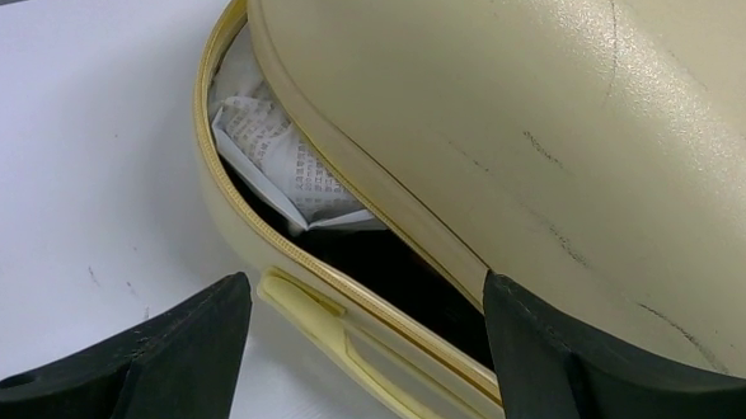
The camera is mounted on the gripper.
If the camera turned toward the luggage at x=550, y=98 and badly overshot, from which edge of the view would the luggage leave, left or right?
left
From this camera angle, which side of the pale yellow handle should you avoid searching to find the luggage: right or left?
left
Would the luggage need a longer hook than the pale yellow handle to pull it in to the camera?
no
A helper must lay a rope straight from the camera to one object. Which requires the longest rope, the luggage or the pale yellow handle?
the pale yellow handle
